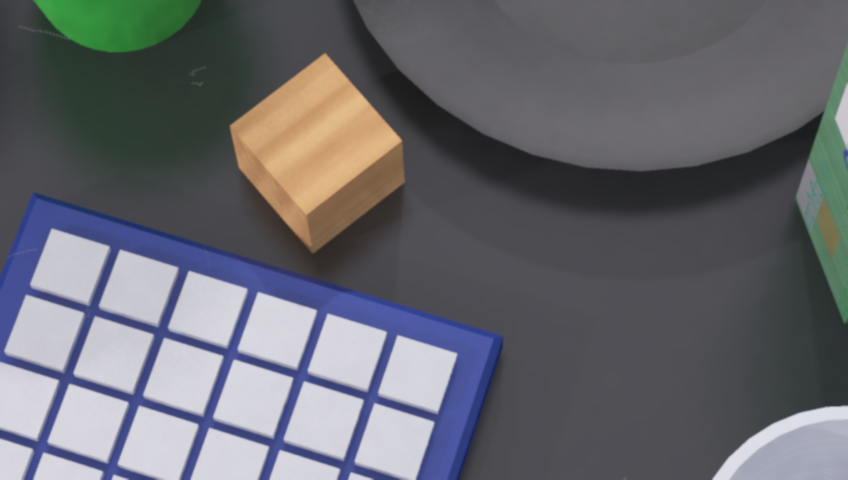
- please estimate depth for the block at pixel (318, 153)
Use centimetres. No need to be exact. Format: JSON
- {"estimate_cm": 72}
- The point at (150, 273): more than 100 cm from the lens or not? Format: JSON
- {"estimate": false}
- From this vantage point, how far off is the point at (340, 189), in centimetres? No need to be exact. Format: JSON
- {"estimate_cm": 72}
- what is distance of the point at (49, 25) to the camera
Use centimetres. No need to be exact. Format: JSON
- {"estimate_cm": 77}
